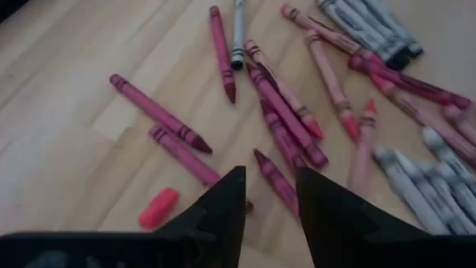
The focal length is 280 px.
Which should a helper touch first if told to work through the objects from right to left in this photo, the dark red crayon seen at (142,101) or the silvery grey crayon seen at (375,4)? the silvery grey crayon
A curtain is lowered over the photo from its top edge. Which of the silvery grey crayon seen at (375,4) or the dark red crayon seen at (142,101) gets covered first? the silvery grey crayon
Which is horizontally closer to the image's left edge, the silvery grey crayon seen at (375,4) or the dark red crayon seen at (142,101)? the dark red crayon
